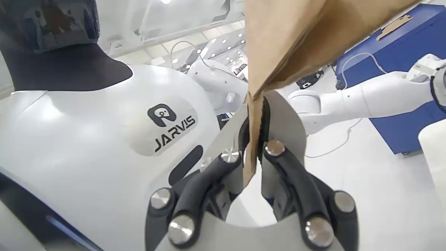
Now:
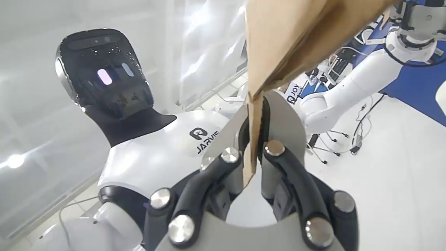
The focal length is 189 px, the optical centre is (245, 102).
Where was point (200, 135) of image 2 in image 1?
[165, 119]
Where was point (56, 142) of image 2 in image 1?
out of view
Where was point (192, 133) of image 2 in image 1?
[152, 112]
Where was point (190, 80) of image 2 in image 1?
[158, 10]
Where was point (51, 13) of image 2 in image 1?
out of view
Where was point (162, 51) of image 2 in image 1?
out of view
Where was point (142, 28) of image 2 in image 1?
out of view
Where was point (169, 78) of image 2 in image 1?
[133, 0]
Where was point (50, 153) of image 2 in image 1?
out of view
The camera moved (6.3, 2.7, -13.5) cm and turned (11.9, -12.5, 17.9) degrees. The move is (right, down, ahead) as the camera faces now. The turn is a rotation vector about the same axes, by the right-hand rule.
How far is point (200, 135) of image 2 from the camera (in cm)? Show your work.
Match in image 1: (165, 119)
Lens distortion: small
Corrected for the turn = (165, 119) rotated by (-11.9, 12.5, -17.9) degrees = (222, 175)
Disparity in y = 175 − 135 = 40 px
Pixels from centre = 175 − 102 = 73 px
Depth = (focal length × move down − pixels from centre × move ahead) ÷ disparity = (189 × 2.7 − 73 × (-13.5)) ÷ 40 = (510.3 − (-985.5)) ÷ 40 = 1495.8 ÷ 40 = 37.4 cm
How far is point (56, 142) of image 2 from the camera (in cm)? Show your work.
Match in image 1: out of view, so can't triangulate
Depth ≈ 335.5 cm
